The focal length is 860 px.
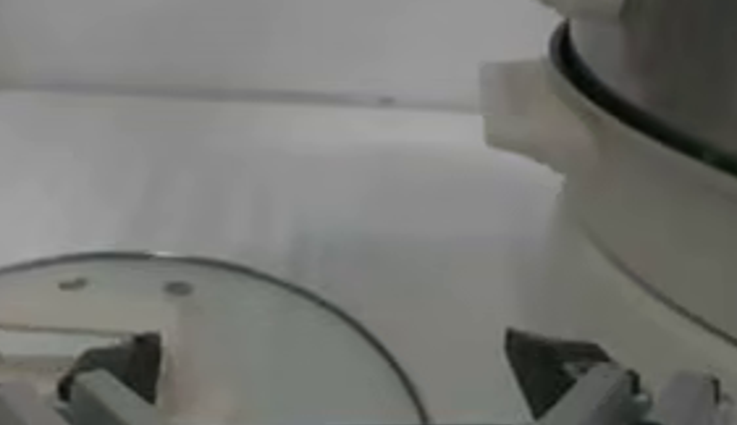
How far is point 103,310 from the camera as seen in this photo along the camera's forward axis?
31.7 centimetres

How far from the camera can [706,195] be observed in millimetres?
274

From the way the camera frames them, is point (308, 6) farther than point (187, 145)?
Yes

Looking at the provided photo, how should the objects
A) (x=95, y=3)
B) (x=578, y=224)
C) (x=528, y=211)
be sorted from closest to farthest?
(x=578, y=224), (x=528, y=211), (x=95, y=3)

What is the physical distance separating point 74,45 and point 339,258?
33.0 cm

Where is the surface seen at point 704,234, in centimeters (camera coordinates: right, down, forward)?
(10.5, 0.6, 28.2)

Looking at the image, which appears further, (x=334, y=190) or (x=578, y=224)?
(x=334, y=190)

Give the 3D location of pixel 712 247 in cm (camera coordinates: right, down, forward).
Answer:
(10.7, 1.0, 28.1)

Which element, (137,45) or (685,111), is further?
(137,45)

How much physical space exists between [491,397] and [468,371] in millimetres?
18

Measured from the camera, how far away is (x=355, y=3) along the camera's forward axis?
2.154 feet

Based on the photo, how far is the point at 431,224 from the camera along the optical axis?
527 mm

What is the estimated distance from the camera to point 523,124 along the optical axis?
0.33m

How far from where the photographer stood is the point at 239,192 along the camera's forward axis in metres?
0.55

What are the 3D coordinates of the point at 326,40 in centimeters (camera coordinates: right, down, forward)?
(-3.4, -13.5, 67.1)

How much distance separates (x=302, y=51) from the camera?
2.212 feet

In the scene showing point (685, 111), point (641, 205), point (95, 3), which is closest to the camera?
point (685, 111)

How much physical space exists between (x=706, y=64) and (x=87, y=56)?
21.07 inches

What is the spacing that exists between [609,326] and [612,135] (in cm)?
7.6

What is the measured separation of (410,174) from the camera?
1.926 feet

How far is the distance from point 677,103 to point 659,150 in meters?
0.02

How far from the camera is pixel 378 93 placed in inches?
27.18

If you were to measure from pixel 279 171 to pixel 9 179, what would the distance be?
0.18 m
